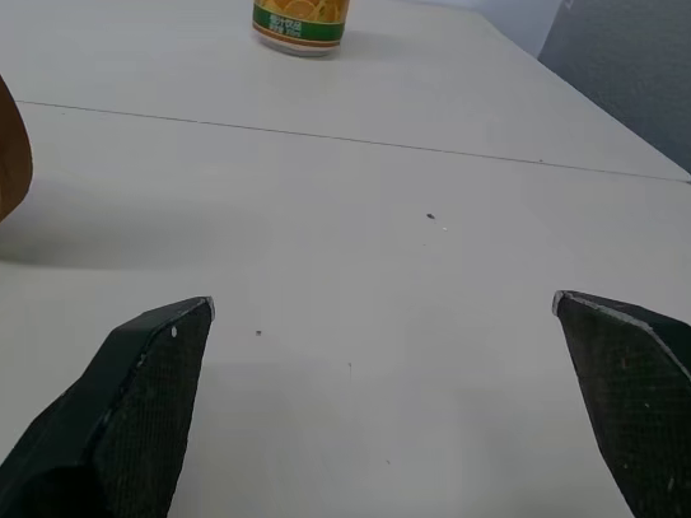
**The point at <176, 466>: less than 51 millimetres from camera? Answer yes or no.**
No

**Does the photo show an orange can? Answer yes or no.**
Yes

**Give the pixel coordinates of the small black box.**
I can't tell, because I don't see any small black box.

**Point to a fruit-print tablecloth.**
I don't see the fruit-print tablecloth anywhere in the frame.

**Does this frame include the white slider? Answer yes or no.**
No

